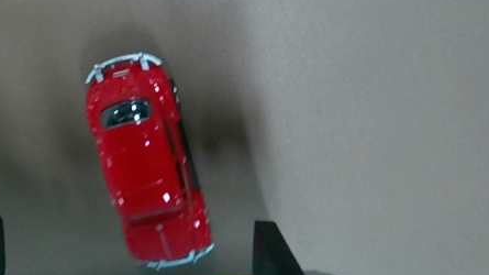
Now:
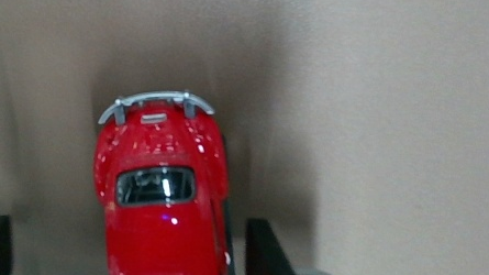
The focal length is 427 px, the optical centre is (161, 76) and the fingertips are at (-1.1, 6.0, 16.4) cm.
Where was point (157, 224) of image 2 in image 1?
[129, 138]
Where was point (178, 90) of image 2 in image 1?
[135, 52]
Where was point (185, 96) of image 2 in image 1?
[139, 55]
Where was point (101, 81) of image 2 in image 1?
[84, 55]
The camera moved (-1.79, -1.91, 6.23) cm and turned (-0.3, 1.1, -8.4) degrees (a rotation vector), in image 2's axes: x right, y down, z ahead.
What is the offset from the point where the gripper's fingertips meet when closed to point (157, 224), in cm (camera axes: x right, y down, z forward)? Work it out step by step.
In image 1: (129, 138)
Lens distortion: small
Without the rotation = (129, 138) rotated by (0.3, -1.1, 8.4) degrees = (112, 130)
Parallax in y = 130 - 224 = -94 px
Pixels from centre = 130 - 76 = 54 px
Depth = (focal length × move down - pixels from centre × move ahead) / parallax = (427 × (-1.91) - 54 × 6.23) / (-94) = (-815.57 - 336.42) / (-94) = -1151.99 / (-94) = 12.3 cm
Right of the camera = (x - centre x) × depth / focal length = (157 - 161) × 12.3 / 427 = -0.1 cm
Down from the camera = (y - centre y) × depth / focal length = (224 - 76) × 12.3 / 427 = 4.3 cm
Offset = (right, down, depth) - fingertips = (-0.1, 4.3, 12.3) - (-1.1, 6.0, 16.4) = (1.0, -1.7, -4.1) cm
Between the fingers? no
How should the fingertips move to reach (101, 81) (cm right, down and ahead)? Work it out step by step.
In image 1: (84, 55)
Lens distortion: small
Without the rotation = (84, 55) rotated by (0.3, -1.1, 8.4) degrees = (80, 41)
Parallax in y = 41 - 81 = -40 px
Pixels from centre = 41 - 76 = -35 px
Depth = (focal length × move down - pixels from centre × move ahead) / parallax = (427 × (-1.91) - (-35) × 6.23) / (-40) = (-815.57 - (-218.05)) / (-40) = -597.52 / (-40) = 14.9 cm
Right of the camera = (x - centre x) × depth / focal length = (101 - 161) × 14.9 / 427 = -2.1 cm
Down from the camera = (y - centre y) × depth / focal length = (81 - 76) × 14.9 / 427 = 0.2 cm
Offset = (right, down, depth) - fingertips = (-2.1, 0.2, 14.9) - (-1.1, 6.0, 16.4) = (-1.0, -5.8, -1.5) cm
Between the fingers? no
